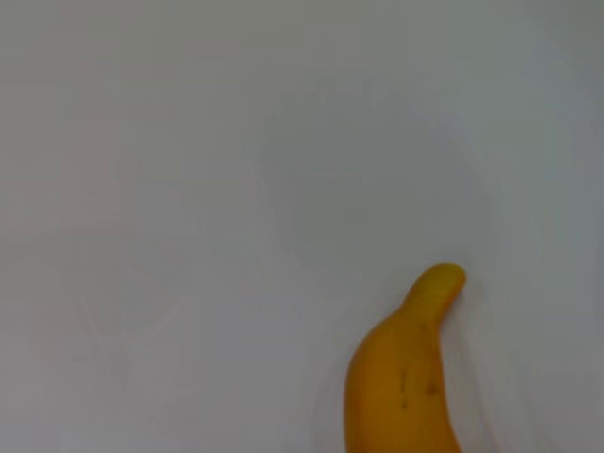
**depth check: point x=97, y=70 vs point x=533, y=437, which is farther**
point x=97, y=70

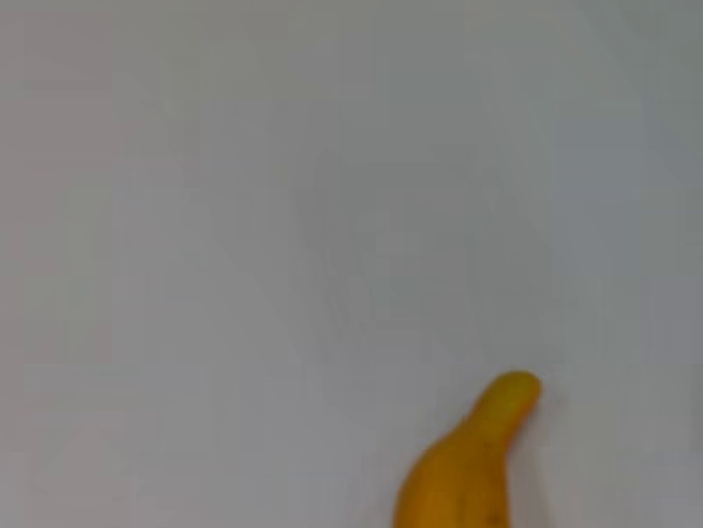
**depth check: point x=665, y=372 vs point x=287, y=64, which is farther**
point x=287, y=64

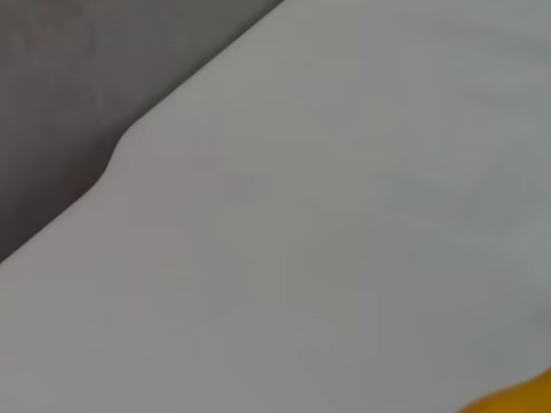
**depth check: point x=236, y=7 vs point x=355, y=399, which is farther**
point x=236, y=7

